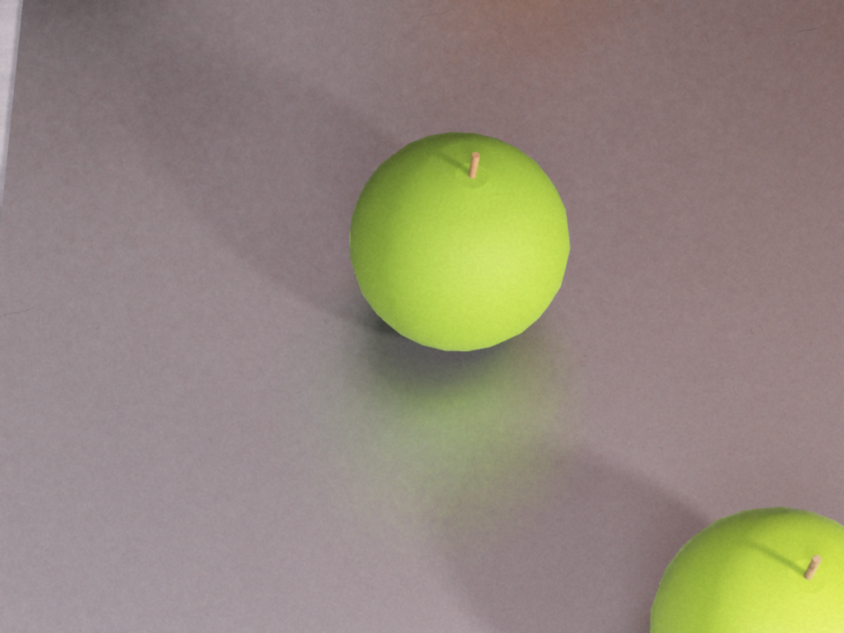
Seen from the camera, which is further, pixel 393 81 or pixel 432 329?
pixel 393 81

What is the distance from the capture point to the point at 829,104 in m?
0.79

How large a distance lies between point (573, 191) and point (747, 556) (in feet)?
0.68

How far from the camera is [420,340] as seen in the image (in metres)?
0.67

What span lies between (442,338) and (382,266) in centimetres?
3.2

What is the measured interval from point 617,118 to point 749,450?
0.507ft

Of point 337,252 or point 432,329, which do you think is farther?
point 337,252

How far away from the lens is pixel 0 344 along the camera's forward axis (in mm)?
679

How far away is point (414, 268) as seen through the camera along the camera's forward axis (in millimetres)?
650

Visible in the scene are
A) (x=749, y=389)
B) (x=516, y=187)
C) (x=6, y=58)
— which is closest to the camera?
(x=516, y=187)

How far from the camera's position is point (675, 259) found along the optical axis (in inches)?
28.85

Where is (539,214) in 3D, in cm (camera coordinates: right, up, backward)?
(3.9, 3.4, -65.7)

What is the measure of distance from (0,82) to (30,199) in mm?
60

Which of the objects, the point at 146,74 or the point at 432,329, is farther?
the point at 146,74

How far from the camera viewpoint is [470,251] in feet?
2.12

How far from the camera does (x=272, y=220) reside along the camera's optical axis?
0.72 metres

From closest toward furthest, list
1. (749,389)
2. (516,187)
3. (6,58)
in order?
(516,187)
(749,389)
(6,58)

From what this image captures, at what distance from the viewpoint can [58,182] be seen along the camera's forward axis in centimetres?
72.4

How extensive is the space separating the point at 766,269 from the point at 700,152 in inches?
2.32

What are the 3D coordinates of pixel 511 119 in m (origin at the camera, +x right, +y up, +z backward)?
(0.034, 0.075, -0.766)

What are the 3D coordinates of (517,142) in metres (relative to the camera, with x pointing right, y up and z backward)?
(0.036, 0.066, -0.759)

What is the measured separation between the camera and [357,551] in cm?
64.5

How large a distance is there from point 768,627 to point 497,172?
7.03 inches
